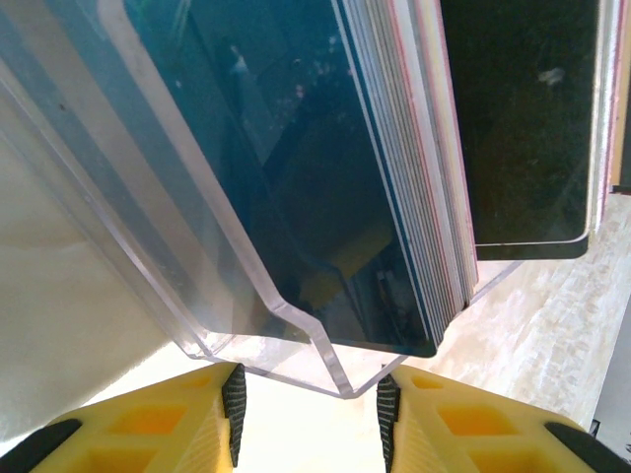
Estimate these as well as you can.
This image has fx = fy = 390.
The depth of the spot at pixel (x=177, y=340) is 10.1 centimeters.
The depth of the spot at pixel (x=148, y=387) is 7.5 centimeters.
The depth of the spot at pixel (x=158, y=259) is 8.7 centimeters.
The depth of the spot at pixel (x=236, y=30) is 4.4 centimeters.
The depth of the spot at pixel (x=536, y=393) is 32.4 centimeters.
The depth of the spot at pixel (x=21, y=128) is 7.0 centimeters.
